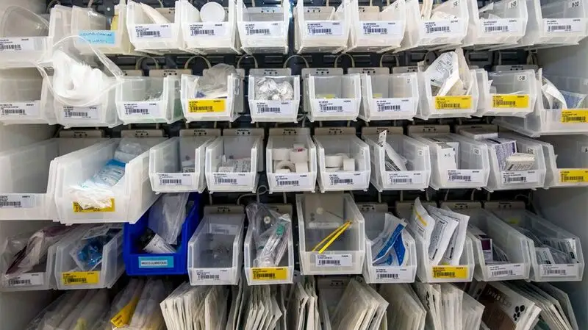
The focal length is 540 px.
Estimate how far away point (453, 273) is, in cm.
97.5
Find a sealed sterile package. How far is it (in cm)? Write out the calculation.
Position in the image: (268, 234)
Edges: (264, 204), (274, 266)
Apparent size = √((274 − 264)² + (266 − 204)²) = 63 px
Real size ≈ 12.1 cm
Distance = focal length × real size ÷ apparent size = 540 × 12.1 ÷ 63 = 103.7 cm
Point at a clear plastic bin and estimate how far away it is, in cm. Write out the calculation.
Position in the image: (123, 192)
Edges: (55, 199), (148, 174)
Apparent size = √((148 − 55)² + (199 − 174)²) = 96 px
Real size ≈ 16.4 cm
Distance = focal length × real size ÷ apparent size = 540 × 16.4 ÷ 96 = 92.2 cm
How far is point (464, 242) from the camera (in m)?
0.984
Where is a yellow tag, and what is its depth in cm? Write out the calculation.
Position in the image: (93, 209)
Edges: (73, 209), (114, 206)
Apparent size = √((114 − 73)² + (209 − 206)²) = 41 px
Real size ≈ 6.8 cm
Distance = focal length × real size ÷ apparent size = 540 × 6.8 ÷ 41 = 89.6 cm
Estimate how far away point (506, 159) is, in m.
0.981
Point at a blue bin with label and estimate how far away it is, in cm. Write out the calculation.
Position in the image: (159, 260)
Edges: (126, 268), (200, 217)
Apparent size = √((200 − 126)² + (268 − 217)²) = 90 px
Real size ≈ 16.4 cm
Distance = focal length × real size ÷ apparent size = 540 × 16.4 ÷ 90 = 98.4 cm
